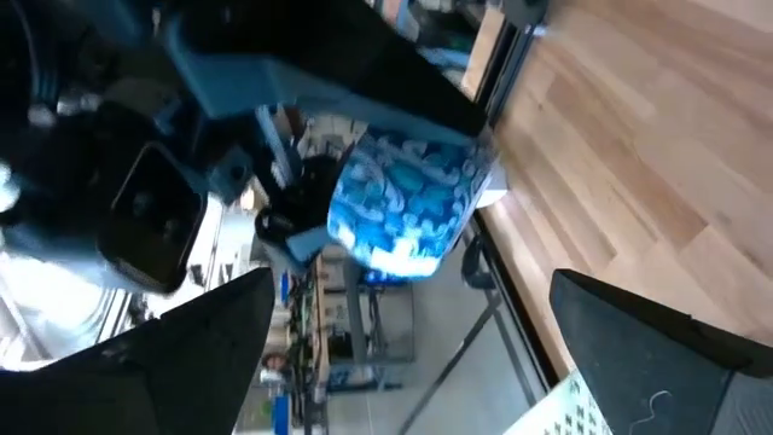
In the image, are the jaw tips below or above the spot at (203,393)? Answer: above
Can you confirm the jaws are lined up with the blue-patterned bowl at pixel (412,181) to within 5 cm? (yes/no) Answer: yes
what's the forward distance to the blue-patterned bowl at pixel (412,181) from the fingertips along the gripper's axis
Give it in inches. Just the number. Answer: 0.5
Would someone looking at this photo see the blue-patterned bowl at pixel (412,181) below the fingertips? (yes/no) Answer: no
